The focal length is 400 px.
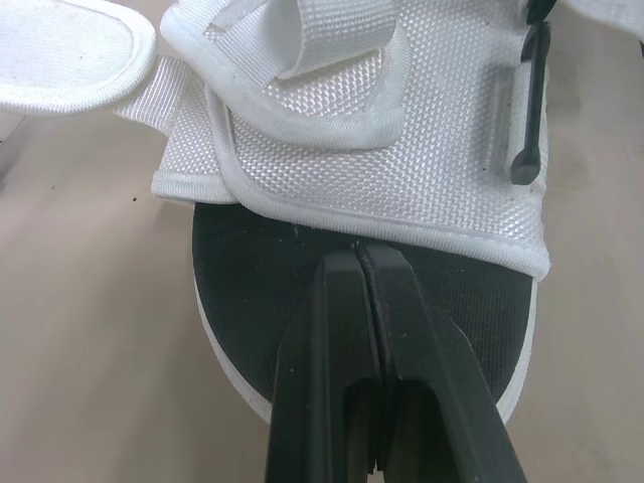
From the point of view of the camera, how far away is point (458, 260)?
0.097m

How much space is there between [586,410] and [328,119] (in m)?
0.093

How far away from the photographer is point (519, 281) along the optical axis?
0.312 feet

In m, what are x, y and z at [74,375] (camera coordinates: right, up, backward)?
(-0.083, -0.045, -0.130)

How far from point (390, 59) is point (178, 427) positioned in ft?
0.370

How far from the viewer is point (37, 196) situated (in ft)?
0.645

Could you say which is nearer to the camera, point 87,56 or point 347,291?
point 347,291

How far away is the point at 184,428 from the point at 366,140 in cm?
9.3

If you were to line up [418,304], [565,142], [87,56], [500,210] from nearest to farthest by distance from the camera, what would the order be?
[418,304]
[500,210]
[87,56]
[565,142]

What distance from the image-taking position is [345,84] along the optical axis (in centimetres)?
9.0

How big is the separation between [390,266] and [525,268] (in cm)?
3.3

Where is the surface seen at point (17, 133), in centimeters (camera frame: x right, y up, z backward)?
(-18.7, 6.6, -23.8)

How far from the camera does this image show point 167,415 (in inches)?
4.52

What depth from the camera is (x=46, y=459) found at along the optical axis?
11.6 cm

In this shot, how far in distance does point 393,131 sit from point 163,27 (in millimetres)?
60

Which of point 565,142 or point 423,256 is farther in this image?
point 565,142

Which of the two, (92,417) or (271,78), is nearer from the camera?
(271,78)

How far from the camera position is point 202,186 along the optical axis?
0.097 meters

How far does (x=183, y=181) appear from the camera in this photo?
0.098 metres

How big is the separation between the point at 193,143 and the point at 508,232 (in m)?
0.080

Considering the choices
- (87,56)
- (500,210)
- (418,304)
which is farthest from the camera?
(87,56)

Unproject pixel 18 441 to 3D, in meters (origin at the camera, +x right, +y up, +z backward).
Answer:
(-0.094, -0.061, -0.120)

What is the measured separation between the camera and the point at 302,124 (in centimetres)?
8.6
